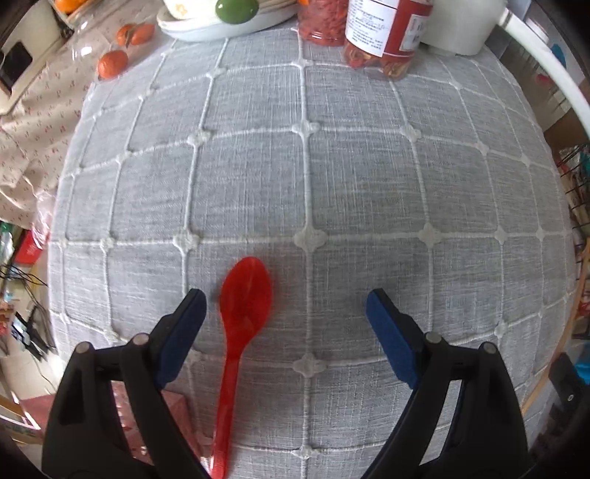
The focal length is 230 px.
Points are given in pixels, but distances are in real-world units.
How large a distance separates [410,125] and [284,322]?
149mm

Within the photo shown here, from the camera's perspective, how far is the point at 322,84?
0.138 meters

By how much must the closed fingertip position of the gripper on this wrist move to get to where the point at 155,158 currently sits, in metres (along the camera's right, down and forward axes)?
(-0.092, -0.087, 0.006)

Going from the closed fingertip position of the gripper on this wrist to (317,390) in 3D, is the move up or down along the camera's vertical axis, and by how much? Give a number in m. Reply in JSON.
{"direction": "down", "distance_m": 0.053}

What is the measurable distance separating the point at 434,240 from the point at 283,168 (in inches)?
3.92

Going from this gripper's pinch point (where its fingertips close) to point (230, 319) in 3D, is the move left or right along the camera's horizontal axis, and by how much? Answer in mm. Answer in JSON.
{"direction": "left", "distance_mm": 28}

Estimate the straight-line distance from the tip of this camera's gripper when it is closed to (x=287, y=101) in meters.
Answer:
0.124

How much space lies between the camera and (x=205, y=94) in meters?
0.144

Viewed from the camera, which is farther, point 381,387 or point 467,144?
point 467,144

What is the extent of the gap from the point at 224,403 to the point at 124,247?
0.120 metres

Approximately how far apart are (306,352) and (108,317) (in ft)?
0.460

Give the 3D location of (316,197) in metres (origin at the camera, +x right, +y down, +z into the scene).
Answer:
(0.017, -0.019, 0.123)

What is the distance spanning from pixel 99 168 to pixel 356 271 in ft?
0.704

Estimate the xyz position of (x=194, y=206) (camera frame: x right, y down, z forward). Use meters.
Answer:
(-0.054, -0.015, 0.127)

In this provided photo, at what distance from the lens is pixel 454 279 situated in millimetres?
107

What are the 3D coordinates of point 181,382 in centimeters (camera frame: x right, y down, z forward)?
(-6.5, 9.5, 10.9)

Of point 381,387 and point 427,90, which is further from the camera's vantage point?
point 427,90

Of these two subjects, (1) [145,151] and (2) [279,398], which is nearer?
(2) [279,398]

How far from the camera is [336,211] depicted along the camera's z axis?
0.121 meters

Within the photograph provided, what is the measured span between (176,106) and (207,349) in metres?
0.174

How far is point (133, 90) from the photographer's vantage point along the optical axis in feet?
0.517

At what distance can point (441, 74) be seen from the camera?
0.134m

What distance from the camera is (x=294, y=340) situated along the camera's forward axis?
0.359 ft

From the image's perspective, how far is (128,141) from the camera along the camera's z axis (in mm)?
143

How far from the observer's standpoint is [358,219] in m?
0.119
